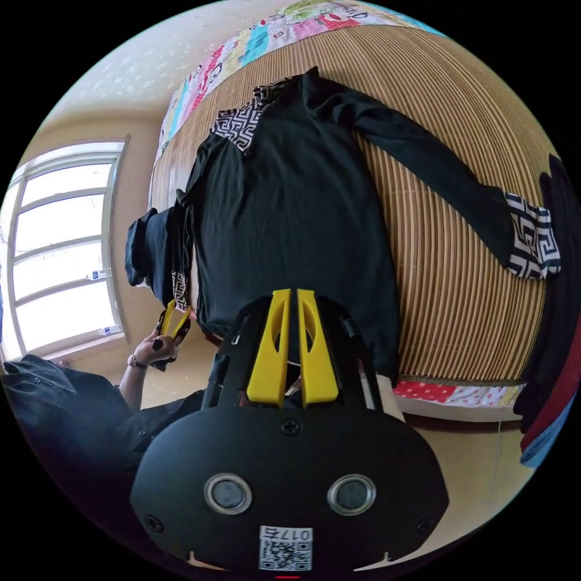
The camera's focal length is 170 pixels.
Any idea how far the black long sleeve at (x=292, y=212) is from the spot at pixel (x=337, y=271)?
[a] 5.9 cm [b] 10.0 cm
[b]

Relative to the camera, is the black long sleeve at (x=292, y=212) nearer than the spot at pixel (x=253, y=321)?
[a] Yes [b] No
[b]

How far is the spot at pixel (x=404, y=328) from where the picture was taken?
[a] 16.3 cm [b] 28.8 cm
[a]

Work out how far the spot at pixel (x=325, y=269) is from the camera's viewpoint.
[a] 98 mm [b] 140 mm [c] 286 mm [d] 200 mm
[d]

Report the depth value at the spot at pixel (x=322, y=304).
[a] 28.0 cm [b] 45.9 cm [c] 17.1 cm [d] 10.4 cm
[d]

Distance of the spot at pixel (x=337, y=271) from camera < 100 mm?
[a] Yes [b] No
[b]

